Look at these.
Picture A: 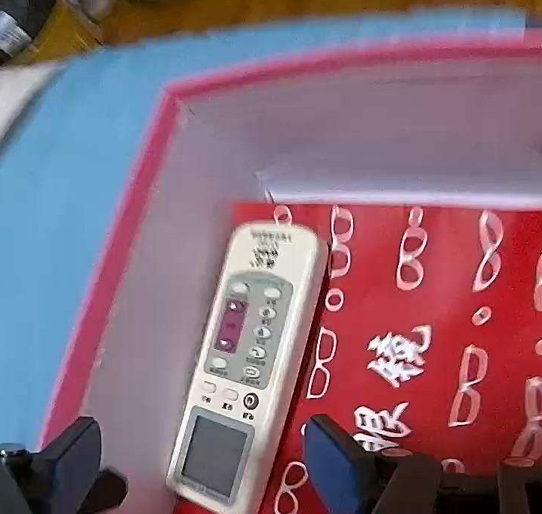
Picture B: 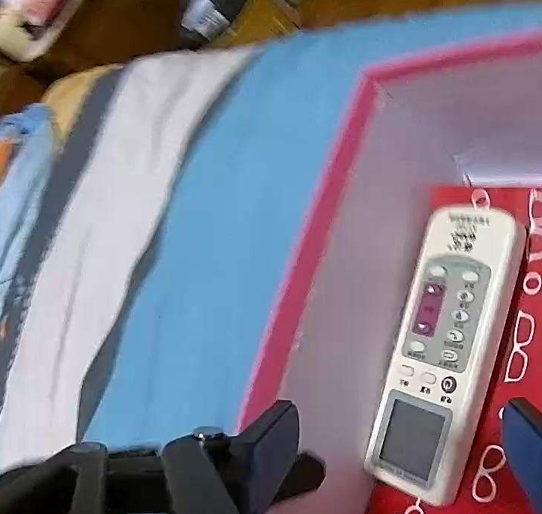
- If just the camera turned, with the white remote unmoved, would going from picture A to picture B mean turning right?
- No.
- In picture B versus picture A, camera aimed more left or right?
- Left.
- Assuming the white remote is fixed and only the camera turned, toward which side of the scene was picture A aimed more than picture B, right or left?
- Right.
